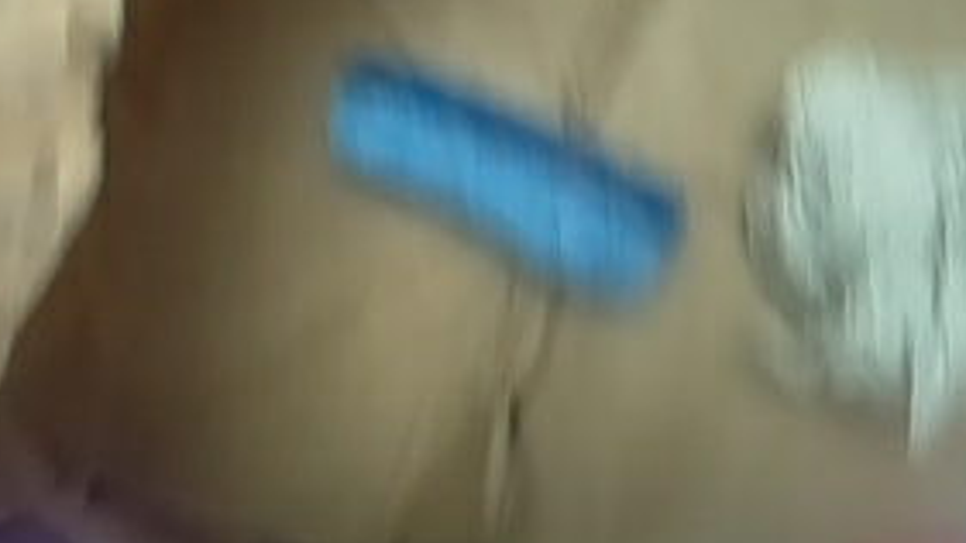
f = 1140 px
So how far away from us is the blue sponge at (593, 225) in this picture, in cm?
20.0
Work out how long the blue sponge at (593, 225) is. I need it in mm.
68
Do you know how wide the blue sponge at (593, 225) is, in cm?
2.3
